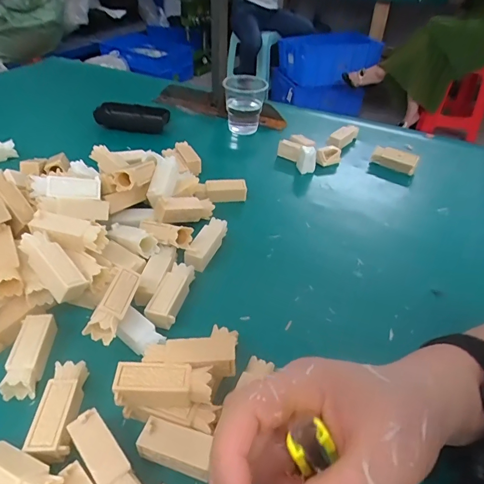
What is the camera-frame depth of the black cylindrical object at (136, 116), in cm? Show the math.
Opposite edges: (93, 114), (169, 120)
Actual span parallel to the image plane ≈ 12.0 cm
Span in the image = √((169 − 93)² + (120 − 114)²) = 76 px
Focal length ≈ 390 px
Distance = focal length × actual span / span in the image = 390 × 12.0 / 76 = 61.6 cm
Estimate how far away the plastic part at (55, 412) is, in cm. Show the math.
Opposite edges: (81, 360), (43, 461)
Actual span parallel to the image plane ≈ 7.1 cm
Span in the image = √((81 − 43)² + (461 − 360)²) = 108 px
Distance = focal length × actual span / span in the image = 390 × 7.1 / 108 = 25.6 cm
